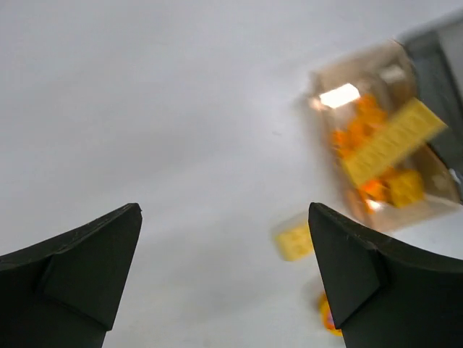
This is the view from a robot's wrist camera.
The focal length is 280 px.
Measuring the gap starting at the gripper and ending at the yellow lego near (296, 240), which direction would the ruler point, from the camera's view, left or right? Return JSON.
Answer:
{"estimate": "right"}
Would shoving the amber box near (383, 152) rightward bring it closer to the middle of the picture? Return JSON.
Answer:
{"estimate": "no"}
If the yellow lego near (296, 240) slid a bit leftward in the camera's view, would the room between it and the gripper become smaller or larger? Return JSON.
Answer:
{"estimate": "smaller"}
